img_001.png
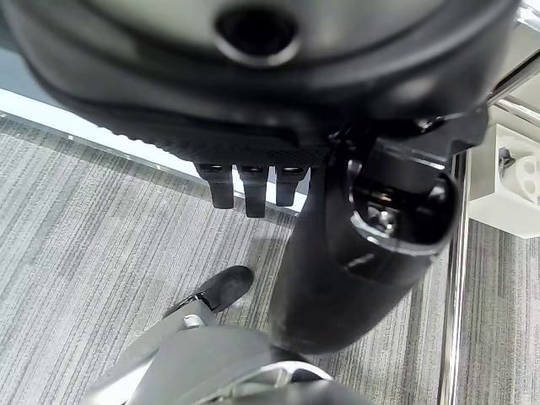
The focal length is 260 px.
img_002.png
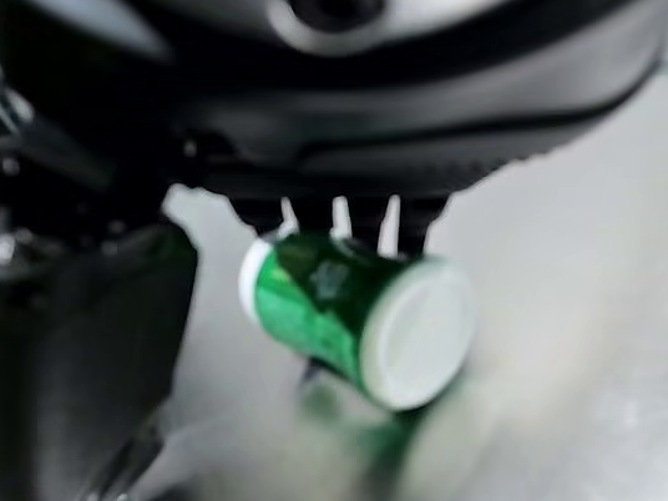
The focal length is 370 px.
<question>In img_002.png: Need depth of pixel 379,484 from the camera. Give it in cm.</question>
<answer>10.5 cm.</answer>
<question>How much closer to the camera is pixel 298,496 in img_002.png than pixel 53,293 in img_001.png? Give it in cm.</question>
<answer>36.4 cm.</answer>
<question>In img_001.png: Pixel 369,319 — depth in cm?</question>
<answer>7.0 cm.</answer>
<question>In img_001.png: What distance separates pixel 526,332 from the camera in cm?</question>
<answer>63.8 cm.</answer>
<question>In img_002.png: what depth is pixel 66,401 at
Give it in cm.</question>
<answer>6.2 cm.</answer>
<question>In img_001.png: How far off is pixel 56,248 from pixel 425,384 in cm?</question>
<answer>82.3 cm.</answer>
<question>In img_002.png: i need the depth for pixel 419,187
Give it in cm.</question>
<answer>7.1 cm.</answer>
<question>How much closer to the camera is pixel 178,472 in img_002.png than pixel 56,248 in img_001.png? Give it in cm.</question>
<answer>35.3 cm.</answer>
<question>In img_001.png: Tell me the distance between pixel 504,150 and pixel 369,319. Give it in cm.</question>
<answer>75.3 cm.</answer>
